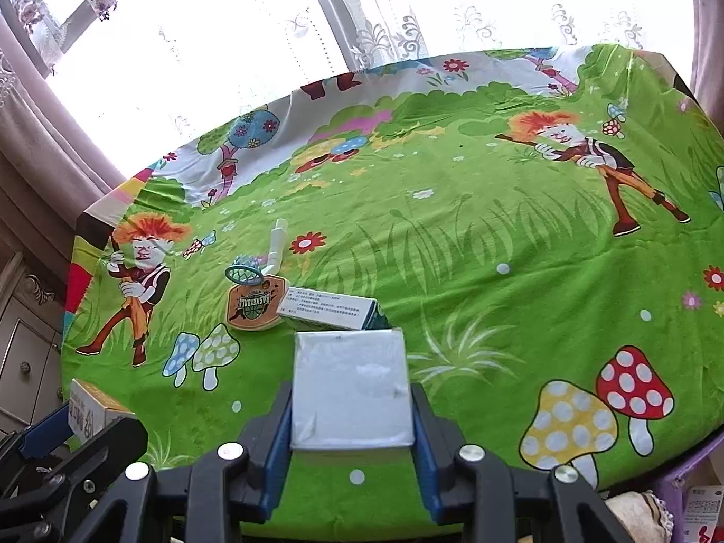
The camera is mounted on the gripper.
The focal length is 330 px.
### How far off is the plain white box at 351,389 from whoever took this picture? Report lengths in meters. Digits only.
0.105

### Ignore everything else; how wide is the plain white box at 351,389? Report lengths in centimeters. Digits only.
4.0

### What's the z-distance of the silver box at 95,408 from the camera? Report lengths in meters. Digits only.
0.106

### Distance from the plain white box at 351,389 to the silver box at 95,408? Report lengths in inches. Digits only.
4.6

